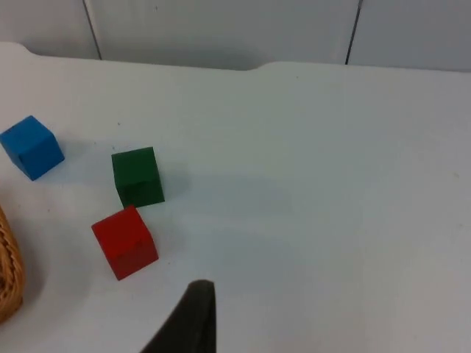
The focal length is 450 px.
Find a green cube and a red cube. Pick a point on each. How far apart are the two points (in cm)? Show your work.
Green cube: at (137, 183), depth ≈ 51.3 cm
Red cube: at (123, 235), depth ≈ 46.8 cm
Offset across the image ≈ 5.5 cm
Depth offset = 51.3 - 46.8 = 4.5 cm
Total distance = √(offset across the image² + depth offset²) = √(5.5² + 4.5²) = 7.1 cm
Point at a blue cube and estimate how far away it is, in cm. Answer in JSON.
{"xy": [30, 145], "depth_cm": 54.3}
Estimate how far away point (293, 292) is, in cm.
48.4
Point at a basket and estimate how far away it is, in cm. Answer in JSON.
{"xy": [12, 270], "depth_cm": 43.2}
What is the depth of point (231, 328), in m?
0.461
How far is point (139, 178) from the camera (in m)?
0.514
